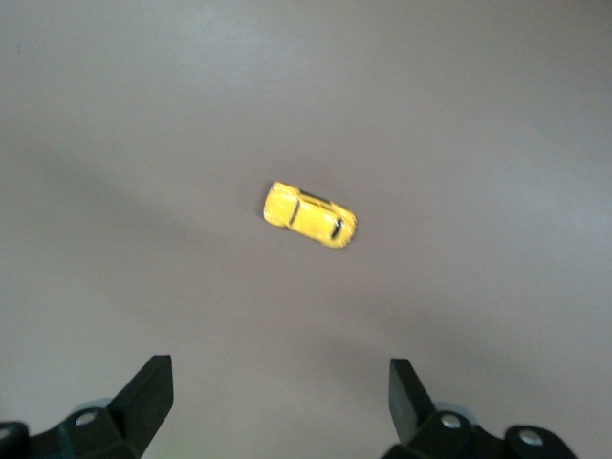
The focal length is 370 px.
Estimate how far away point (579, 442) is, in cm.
45.1
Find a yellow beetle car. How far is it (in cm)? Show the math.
Location: (316, 217)
Endpoints: (266, 198), (354, 233)
Size in pixels = sqrt((354 - 266)^2 + (233 - 198)^2) = 95 px
Physical size: about 10.6 cm
Distance from the camera = focal length * physical size / size in pixels = 370 * 10.6 / 95 = 41.3 cm
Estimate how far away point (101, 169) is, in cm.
44.4
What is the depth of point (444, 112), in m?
0.40
